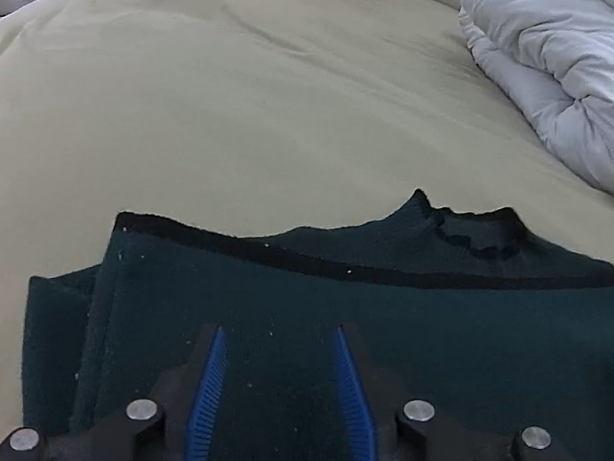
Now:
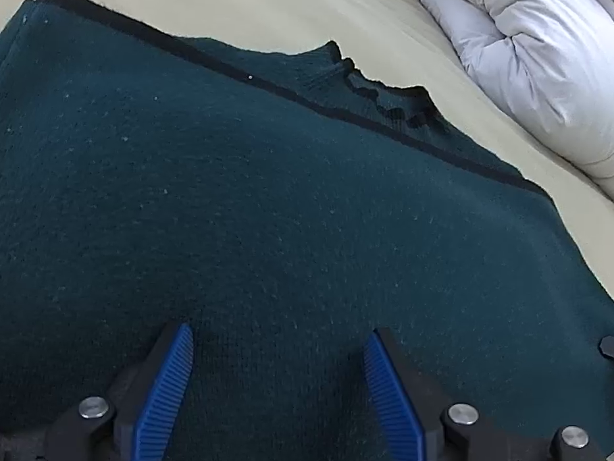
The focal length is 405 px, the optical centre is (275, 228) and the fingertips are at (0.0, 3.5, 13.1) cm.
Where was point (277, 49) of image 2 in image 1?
[369, 217]
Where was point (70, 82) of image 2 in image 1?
[184, 323]
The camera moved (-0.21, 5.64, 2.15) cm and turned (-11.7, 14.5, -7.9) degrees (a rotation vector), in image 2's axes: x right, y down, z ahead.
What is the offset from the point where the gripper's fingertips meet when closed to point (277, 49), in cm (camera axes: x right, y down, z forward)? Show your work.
Match in image 1: (369, 217)
Lens distortion: too large to triangulate
Estimated depth ≈ 25.1 cm
Right of the camera ≈ 0.1 cm
Down from the camera ≈ -11.9 cm
Offset = (right, down, depth) − fingertips = (0.1, -11.9, 25.1) − (0.0, 3.5, 13.1) = (0.1, -15.4, 12.0) cm
Between the fingers? no
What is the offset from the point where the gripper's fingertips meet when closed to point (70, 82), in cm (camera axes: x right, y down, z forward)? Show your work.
Match in image 1: (184, 323)
Lens distortion: too large to triangulate
Estimated depth ≈ 13.5 cm
Right of the camera ≈ -8.0 cm
Down from the camera ≈ -5.7 cm
Offset = (right, down, depth) − fingertips = (-8.0, -5.7, 13.5) − (0.0, 3.5, 13.1) = (-8.0, -9.2, 0.4) cm
Between the fingers? no
